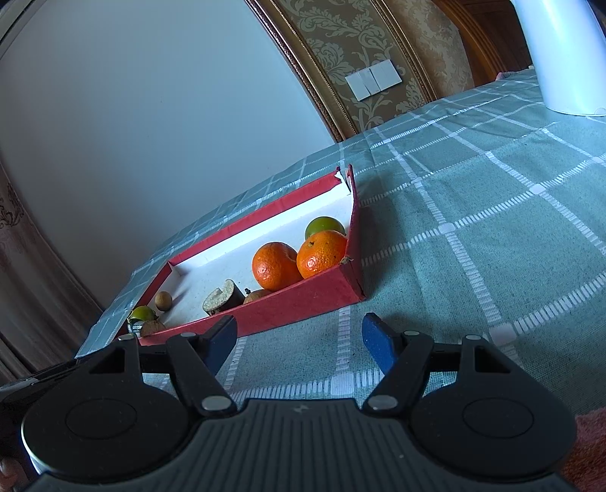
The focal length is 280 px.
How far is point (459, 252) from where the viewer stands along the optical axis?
167 mm

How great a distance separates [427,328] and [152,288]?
376mm

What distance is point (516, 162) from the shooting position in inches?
7.94

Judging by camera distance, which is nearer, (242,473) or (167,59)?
(242,473)

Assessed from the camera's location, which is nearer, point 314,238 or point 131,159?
point 314,238

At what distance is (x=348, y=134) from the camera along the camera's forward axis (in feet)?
2.62

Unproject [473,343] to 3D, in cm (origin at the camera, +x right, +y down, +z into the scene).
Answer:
(5.7, 3.0, 7.7)

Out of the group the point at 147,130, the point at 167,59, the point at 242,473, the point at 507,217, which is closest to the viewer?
the point at 242,473

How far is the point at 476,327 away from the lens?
120 millimetres

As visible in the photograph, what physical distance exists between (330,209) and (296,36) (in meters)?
0.68

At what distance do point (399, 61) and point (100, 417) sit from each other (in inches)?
39.24

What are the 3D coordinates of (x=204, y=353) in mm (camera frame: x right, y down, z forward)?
(-35, 37, 95)

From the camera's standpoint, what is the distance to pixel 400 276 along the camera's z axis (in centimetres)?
18.2

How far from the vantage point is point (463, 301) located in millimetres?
137

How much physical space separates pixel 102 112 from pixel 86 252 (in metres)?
0.58

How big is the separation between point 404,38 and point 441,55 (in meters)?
0.19

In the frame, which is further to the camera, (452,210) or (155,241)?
(155,241)

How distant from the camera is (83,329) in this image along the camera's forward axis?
91.8cm

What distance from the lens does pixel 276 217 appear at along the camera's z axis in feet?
1.18

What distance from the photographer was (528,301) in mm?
110

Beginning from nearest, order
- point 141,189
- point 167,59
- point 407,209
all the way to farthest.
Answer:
1. point 407,209
2. point 167,59
3. point 141,189

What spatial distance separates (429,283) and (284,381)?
4.25 inches

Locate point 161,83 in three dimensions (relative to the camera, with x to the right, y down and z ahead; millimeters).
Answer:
(-458, -560, 735)
